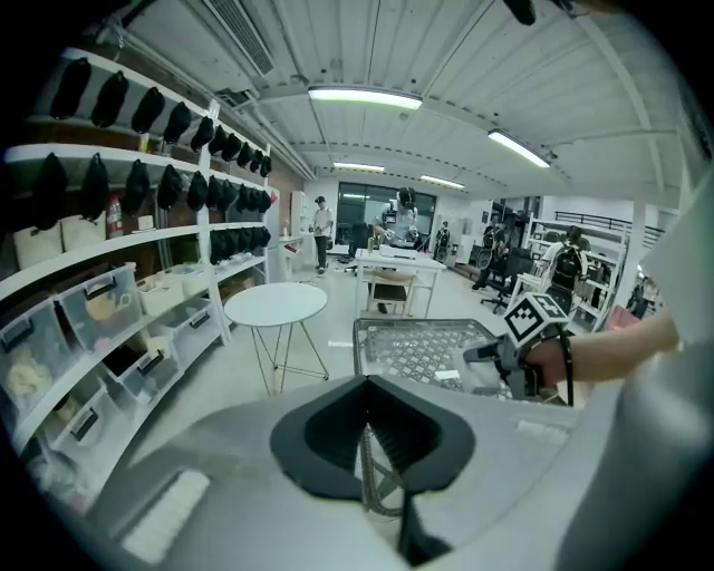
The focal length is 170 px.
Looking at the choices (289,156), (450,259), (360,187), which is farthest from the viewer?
(450,259)

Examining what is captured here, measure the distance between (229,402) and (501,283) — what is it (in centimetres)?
373.9

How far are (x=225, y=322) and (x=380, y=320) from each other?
1417 mm

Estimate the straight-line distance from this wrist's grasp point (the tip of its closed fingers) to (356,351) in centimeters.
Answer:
42.8

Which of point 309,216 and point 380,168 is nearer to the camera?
point 380,168

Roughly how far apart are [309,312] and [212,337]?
1071mm

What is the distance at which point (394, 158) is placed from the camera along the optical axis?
308.5 cm

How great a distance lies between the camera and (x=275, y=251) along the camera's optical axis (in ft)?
7.504

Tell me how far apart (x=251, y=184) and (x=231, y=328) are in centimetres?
150.6

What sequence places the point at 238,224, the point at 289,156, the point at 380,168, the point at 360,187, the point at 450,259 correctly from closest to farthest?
the point at 238,224
the point at 289,156
the point at 380,168
the point at 360,187
the point at 450,259

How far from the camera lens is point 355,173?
14.206 ft

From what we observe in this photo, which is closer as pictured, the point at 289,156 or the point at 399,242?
the point at 399,242

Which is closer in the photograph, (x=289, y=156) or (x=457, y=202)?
(x=289, y=156)

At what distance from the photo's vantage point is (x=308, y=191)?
449.8cm

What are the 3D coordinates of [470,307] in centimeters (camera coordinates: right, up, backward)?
(181.5, -25.8, -253.8)

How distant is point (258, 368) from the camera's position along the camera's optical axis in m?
1.103

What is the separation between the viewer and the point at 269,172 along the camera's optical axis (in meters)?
1.551

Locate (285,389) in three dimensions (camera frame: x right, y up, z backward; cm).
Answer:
(-51.6, -65.8, -97.9)

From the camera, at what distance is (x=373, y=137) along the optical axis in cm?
256.2

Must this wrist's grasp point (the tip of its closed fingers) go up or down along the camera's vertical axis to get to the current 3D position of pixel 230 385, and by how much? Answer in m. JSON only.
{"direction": "down", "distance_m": 0.601}

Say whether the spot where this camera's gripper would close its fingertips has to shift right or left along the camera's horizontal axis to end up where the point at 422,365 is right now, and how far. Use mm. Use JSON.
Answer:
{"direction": "right", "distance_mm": 184}

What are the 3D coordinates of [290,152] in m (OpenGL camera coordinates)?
(-1.384, 2.718, -2.566)

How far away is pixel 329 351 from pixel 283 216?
11.752ft

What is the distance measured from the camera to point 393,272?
146.0 centimetres

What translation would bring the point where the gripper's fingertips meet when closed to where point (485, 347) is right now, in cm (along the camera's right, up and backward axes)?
(21.9, -4.9, -15.0)

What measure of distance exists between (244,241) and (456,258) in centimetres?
570.9

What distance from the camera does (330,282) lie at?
300.2 centimetres
